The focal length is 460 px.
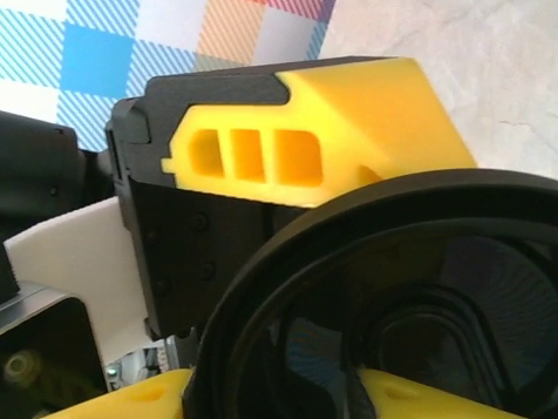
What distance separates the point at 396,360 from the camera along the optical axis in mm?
100

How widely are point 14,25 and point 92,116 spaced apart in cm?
14.2

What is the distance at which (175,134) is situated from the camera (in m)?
0.10

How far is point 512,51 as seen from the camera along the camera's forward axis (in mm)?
393

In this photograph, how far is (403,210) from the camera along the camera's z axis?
0.234 ft

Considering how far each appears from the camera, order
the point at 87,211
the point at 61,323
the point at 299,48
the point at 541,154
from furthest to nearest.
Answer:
1. the point at 299,48
2. the point at 541,154
3. the point at 87,211
4. the point at 61,323

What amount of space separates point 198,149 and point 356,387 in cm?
6.0

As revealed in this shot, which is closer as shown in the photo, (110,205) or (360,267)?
(360,267)

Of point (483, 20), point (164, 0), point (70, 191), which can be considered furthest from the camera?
point (164, 0)

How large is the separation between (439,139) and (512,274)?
0.03 metres

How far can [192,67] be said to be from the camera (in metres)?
0.67

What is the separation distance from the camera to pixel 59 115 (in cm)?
62.4

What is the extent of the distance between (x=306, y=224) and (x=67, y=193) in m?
0.14

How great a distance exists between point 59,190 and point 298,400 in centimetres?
13.1

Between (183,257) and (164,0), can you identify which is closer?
(183,257)

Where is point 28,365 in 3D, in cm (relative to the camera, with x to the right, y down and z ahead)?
(-6.1, 3.8, 10.9)

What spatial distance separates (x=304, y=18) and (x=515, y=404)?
690 mm

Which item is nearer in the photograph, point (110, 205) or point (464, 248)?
point (464, 248)

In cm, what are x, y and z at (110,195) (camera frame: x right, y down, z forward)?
(-7.2, -0.6, 19.6)

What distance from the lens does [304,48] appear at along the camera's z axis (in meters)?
0.73

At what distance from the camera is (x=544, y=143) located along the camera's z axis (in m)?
0.36

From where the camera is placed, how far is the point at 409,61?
96 millimetres

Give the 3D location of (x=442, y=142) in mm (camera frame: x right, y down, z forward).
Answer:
(30, -12, 85)
